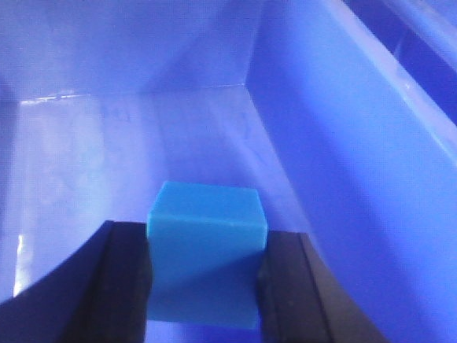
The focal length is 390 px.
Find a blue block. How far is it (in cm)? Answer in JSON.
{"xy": [208, 230], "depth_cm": 10.3}
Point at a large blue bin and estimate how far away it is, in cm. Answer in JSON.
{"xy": [89, 102], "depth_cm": 45.9}
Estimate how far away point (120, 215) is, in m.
0.36
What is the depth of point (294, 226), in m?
0.37
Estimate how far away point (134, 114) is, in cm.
45.3
